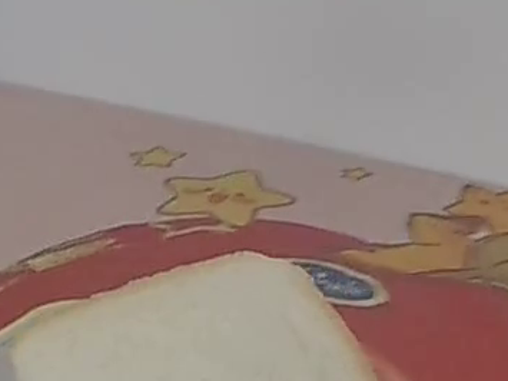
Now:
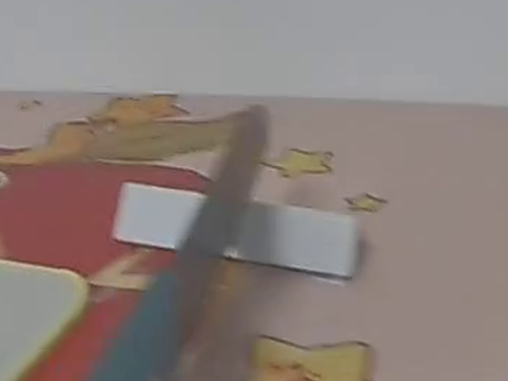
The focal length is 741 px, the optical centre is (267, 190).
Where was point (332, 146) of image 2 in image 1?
out of view
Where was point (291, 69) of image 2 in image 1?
out of view
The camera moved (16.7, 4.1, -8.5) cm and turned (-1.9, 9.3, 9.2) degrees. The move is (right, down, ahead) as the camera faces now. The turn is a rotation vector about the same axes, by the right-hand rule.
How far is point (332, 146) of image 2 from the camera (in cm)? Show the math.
In image 1: out of view, so can't triangulate
Estimated depth ~ 46.1 cm
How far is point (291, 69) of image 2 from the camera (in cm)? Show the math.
In image 1: out of view, so can't triangulate
Estimated depth ~ 55.6 cm
